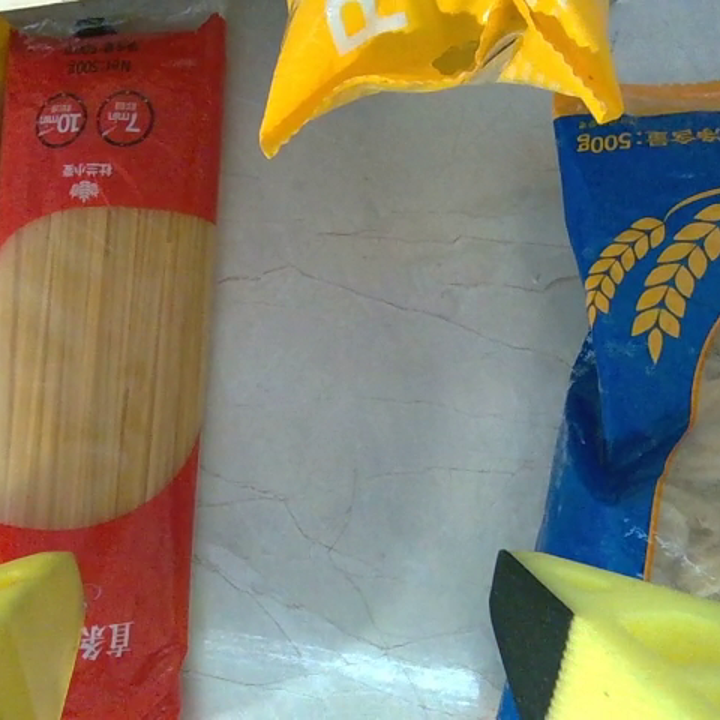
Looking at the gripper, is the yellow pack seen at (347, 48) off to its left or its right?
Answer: Right.
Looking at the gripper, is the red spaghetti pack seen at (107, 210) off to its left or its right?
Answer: Left.
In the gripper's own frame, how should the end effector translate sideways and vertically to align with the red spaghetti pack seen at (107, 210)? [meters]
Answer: Left by 0.061 meters, up by 0.029 meters.
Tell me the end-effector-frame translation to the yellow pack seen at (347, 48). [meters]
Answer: Right by 0.012 meters, up by 0.077 meters, forward by 0.066 meters.
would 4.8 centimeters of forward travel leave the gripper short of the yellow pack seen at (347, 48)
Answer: Yep.
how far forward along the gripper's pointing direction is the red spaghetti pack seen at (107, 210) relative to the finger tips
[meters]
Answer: 0.138 meters.
